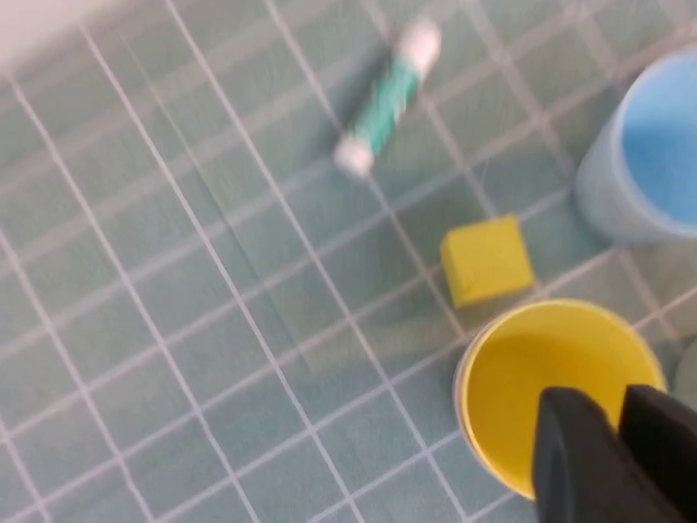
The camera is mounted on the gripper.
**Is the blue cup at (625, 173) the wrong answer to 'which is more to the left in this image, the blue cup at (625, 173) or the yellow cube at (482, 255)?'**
yes

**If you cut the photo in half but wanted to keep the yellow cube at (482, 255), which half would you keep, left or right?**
right

